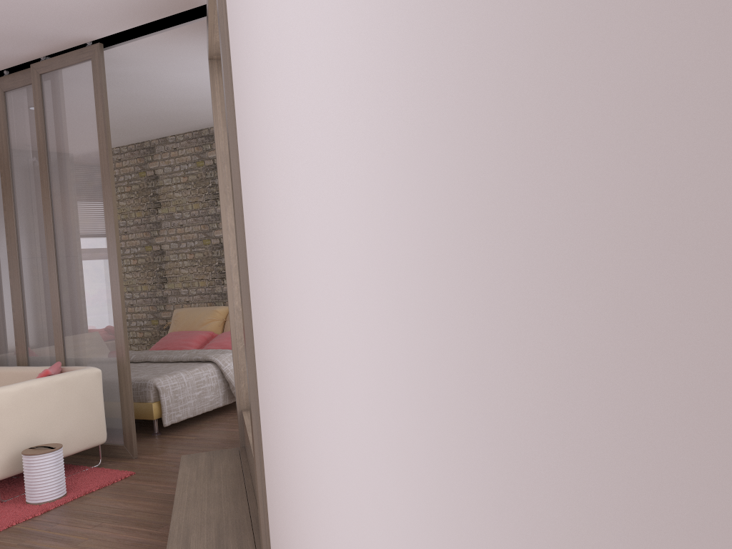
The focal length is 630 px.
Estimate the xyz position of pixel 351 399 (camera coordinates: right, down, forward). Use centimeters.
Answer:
(-2, 13, 67)

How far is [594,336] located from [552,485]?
8 centimetres

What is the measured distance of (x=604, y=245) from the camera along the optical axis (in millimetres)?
223

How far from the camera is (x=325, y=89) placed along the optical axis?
672 millimetres

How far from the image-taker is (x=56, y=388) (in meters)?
4.44

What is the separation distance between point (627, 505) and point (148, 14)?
16.2 feet

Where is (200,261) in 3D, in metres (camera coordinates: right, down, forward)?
(-2.13, -0.16, 8.16)

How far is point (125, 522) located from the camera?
3.61m

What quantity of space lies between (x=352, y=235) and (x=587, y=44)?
1.30ft

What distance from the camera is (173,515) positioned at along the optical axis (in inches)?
119

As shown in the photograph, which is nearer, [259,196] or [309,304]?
[309,304]

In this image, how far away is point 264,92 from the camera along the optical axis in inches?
49.8

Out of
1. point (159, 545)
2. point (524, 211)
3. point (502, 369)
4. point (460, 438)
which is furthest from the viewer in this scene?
point (159, 545)

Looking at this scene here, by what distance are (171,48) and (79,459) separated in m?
3.38

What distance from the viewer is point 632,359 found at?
212 millimetres

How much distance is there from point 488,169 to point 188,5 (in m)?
4.63

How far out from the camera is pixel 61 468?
411cm

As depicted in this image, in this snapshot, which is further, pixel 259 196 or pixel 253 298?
pixel 253 298

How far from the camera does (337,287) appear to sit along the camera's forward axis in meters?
0.69

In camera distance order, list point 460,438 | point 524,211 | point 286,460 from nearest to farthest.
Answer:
1. point 524,211
2. point 460,438
3. point 286,460

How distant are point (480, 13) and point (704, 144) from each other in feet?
0.52

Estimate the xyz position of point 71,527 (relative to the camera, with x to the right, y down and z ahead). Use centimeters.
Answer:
(-168, 144, 361)

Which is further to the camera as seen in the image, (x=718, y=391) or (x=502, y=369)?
(x=502, y=369)
